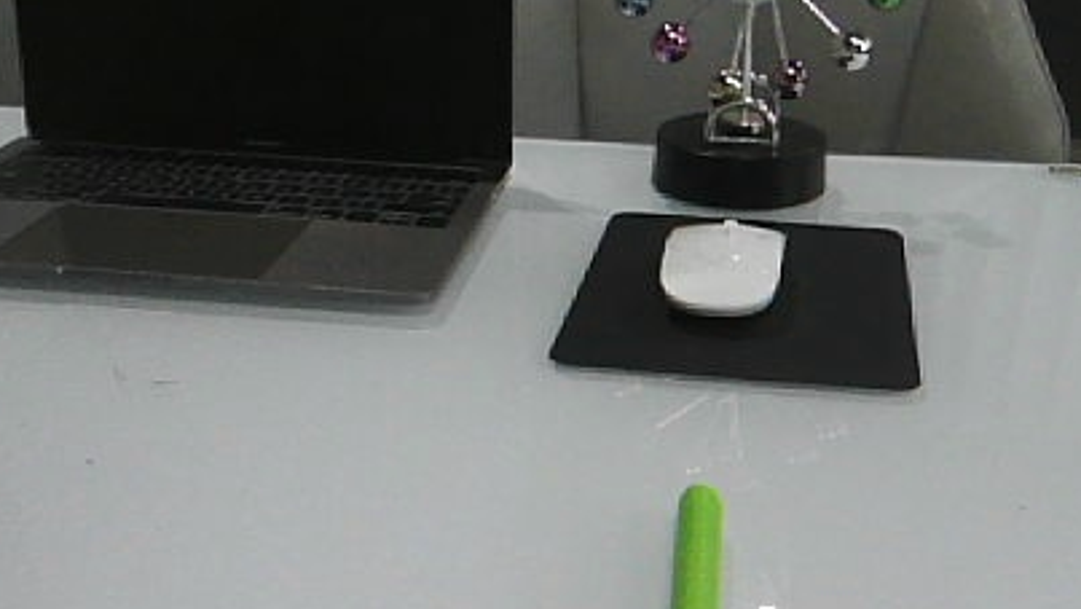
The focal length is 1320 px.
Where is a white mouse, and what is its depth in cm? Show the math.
Location: (717, 266)
Edges: (664, 257), (778, 276)
Size in pixels = √((778 − 664)² + (276 − 257)²) = 116 px
True size ≈ 5.6 cm
Distance from the camera = focal length × true size ÷ size in pixels = 1320 × 5.6 ÷ 116 = 63.7 cm
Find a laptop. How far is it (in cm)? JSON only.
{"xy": [272, 92], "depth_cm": 79.9}
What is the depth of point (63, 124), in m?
0.817
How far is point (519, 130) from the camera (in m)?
0.971
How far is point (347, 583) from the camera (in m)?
0.435
